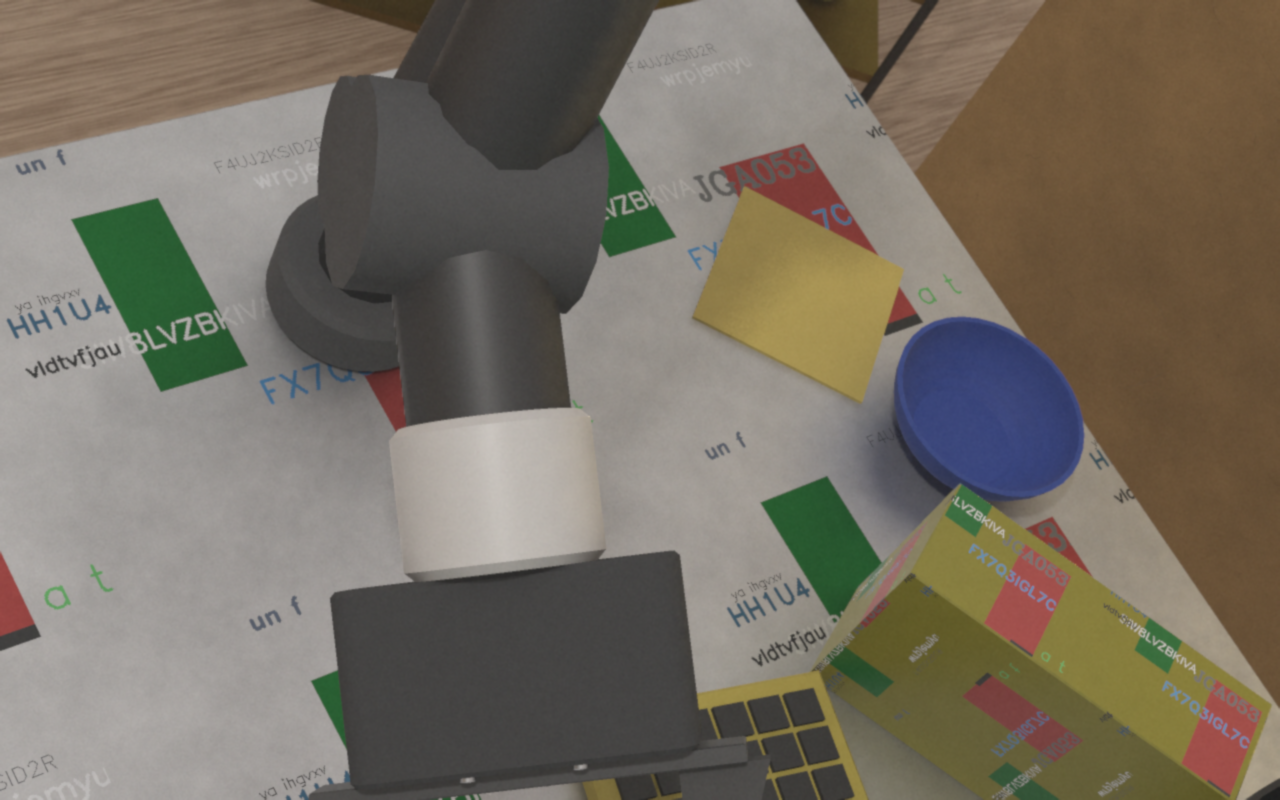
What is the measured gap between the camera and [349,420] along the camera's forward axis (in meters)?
0.986

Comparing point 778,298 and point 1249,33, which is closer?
point 778,298

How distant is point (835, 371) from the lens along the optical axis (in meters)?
1.106

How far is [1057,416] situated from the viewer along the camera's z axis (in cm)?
111.3

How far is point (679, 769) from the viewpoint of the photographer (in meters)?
0.630

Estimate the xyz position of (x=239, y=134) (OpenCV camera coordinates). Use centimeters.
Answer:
(-19.9, -13.2, 105.0)

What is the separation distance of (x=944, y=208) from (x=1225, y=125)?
291 millimetres

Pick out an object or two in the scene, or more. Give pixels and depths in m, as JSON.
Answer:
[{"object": "bowl", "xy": [987, 410], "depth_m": 1.127}, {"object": "box", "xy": [1034, 672], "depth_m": 0.922}]

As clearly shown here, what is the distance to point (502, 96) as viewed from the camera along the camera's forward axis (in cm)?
61.7

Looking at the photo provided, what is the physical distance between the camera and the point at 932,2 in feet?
7.503

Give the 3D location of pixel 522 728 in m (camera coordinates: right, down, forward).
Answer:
(-0.035, 0.097, 0.624)

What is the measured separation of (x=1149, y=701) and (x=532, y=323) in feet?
1.380

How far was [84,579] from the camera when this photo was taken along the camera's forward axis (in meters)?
0.898

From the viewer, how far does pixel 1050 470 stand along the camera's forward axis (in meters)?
1.095

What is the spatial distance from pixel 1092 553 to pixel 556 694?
549 millimetres

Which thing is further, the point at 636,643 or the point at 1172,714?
the point at 1172,714

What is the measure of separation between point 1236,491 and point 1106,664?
2.013 feet

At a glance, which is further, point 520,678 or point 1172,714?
point 1172,714
